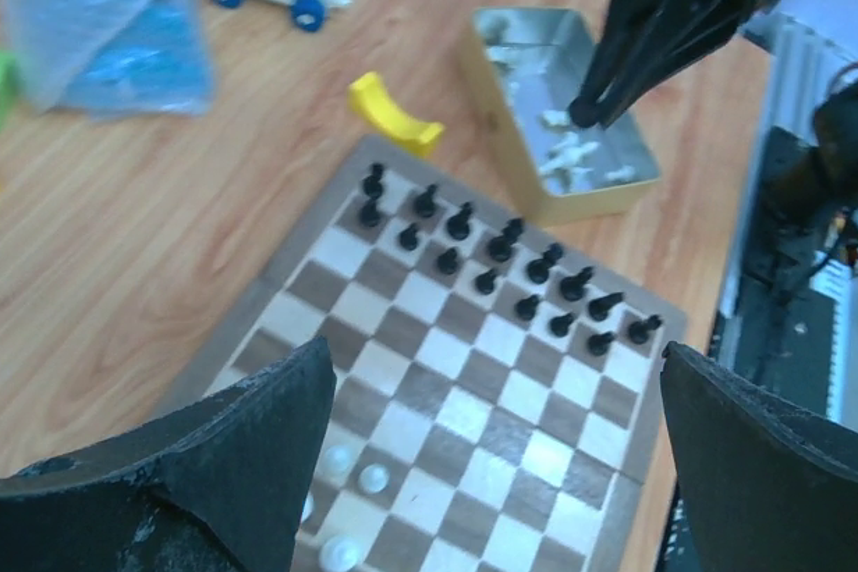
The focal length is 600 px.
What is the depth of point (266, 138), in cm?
45.1
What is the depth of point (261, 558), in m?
0.103
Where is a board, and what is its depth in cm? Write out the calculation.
Location: (506, 420)
Edge pixels: (236, 304), (629, 531)
Size in the image = sqrt((629 - 236)^2 + (531 - 304)^2) = 454 px
Actual size ≈ 28.8 cm
Distance from the camera = focal length * actual size / size in the image = 600 * 28.8 / 454 = 38.1 cm
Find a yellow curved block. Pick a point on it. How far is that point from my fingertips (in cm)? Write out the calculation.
Where the fingertips would meet: at (496, 354), depth ≈ 14.9 cm
Yellow curved block: at (411, 132), depth ≈ 47.7 cm
Ahead = object depth - fingertip depth = 47.7 - 14.9 = 32.8 cm
Right of the fingertips ≈ -7.1 cm
Down from the fingertips ≈ -13.7 cm
Distance = sqrt(ahead^2 + right^2 + down^2) = sqrt(32.8^2 + (-7.1)^2 + (-13.7)^2) = 36.2 cm
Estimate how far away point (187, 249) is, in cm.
39.9
